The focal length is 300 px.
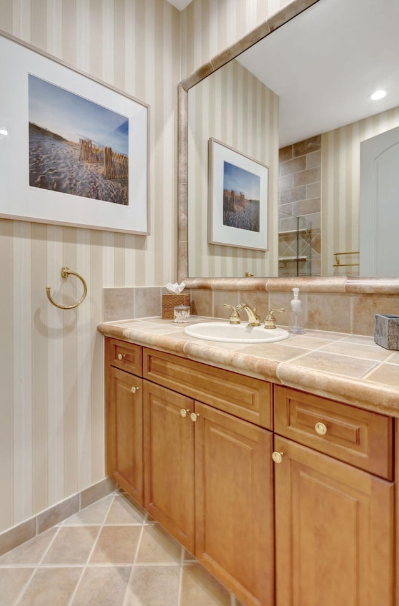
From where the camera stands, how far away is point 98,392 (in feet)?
4.94

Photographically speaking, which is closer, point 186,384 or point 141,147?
point 186,384

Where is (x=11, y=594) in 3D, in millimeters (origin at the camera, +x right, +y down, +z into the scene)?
(-657, 1017, 1037)

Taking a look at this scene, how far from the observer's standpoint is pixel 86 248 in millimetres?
1429

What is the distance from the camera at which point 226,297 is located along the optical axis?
161 centimetres

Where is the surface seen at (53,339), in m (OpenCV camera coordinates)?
(-0.66, 0.16, 1.34)

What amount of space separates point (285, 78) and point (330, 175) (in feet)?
1.77

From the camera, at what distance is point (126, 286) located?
1.60m

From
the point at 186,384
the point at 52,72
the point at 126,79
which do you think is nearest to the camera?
the point at 186,384

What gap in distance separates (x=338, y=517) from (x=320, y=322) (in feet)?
2.39

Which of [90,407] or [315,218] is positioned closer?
[315,218]

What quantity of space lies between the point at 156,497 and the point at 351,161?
5.05 feet

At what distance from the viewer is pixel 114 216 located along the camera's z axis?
1.51 meters

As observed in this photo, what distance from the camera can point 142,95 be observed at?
163 centimetres

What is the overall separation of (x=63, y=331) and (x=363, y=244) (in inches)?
52.1

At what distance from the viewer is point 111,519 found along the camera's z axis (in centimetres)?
139

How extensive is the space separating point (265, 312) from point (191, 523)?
89 centimetres

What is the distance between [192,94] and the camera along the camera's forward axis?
1777mm

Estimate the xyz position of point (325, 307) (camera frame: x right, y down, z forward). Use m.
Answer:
(0.52, 0.02, 1.23)

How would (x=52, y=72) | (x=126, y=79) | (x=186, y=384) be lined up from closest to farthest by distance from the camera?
(x=186, y=384) → (x=52, y=72) → (x=126, y=79)

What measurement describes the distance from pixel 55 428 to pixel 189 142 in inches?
67.5

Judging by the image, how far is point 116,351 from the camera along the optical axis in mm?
1432

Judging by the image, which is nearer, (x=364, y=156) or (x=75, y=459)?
(x=364, y=156)
